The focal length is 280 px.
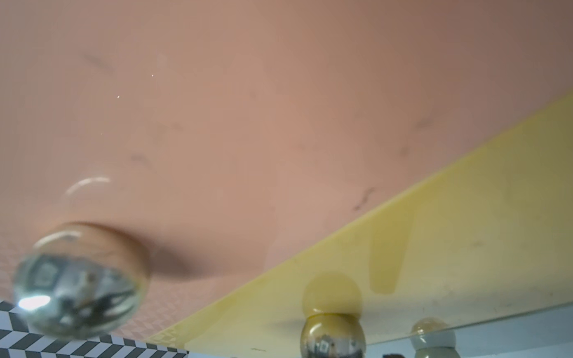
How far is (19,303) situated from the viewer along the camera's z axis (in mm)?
46

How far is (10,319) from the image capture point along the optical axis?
411 mm

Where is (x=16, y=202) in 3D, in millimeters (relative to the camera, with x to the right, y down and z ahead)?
(-48, 4, 50)

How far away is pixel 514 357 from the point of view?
0.146m

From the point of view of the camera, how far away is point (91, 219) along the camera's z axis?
0.167ft

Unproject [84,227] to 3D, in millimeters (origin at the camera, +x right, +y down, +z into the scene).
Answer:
(-37, 9, 50)

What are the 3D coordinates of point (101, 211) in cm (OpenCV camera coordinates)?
(-3.3, 0.6, 5.0)

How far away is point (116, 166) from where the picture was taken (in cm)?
4.4

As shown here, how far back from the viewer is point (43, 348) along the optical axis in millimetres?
431

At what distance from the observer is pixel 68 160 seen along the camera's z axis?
4.3 centimetres

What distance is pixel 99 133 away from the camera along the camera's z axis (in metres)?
0.041

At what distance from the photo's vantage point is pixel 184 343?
0.125 meters
